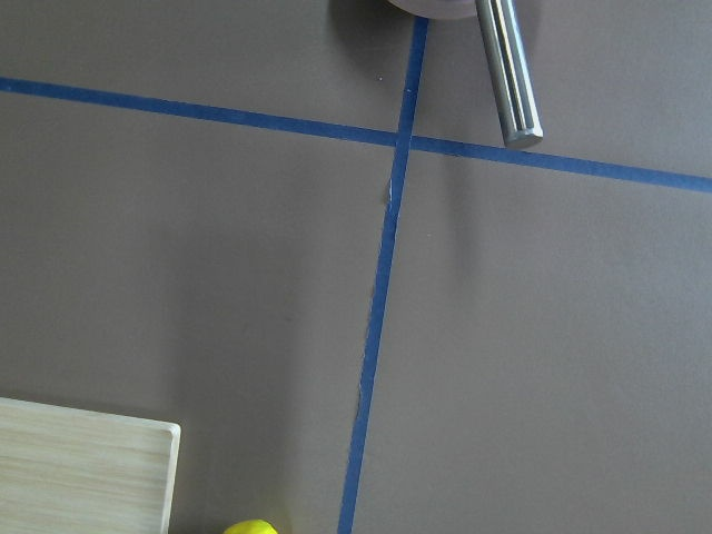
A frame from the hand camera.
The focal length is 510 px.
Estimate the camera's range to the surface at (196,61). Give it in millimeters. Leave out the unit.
375

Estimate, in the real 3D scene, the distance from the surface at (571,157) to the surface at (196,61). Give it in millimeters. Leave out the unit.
281

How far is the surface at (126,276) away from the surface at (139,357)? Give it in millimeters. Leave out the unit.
60

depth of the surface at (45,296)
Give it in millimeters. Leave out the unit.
375

